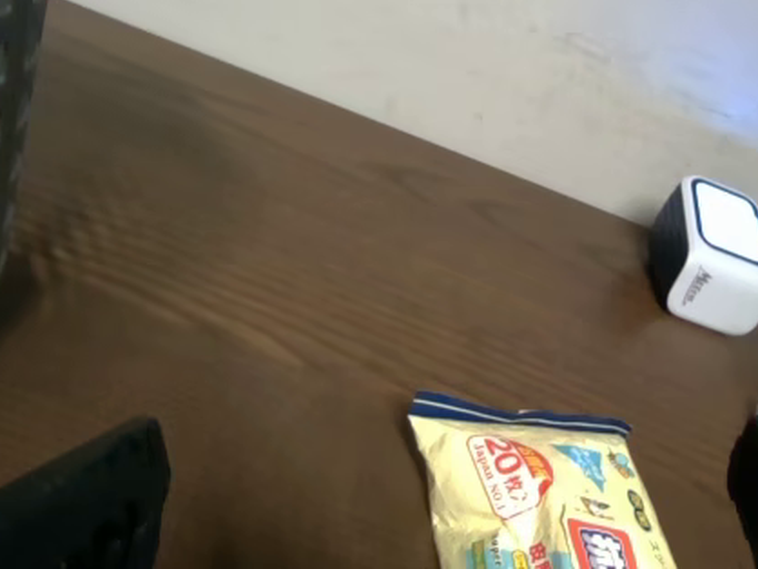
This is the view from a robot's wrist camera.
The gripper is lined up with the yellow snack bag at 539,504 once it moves 4.3 cm to the right and 13.9 cm down.
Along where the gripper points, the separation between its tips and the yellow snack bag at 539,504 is 10.6 cm.
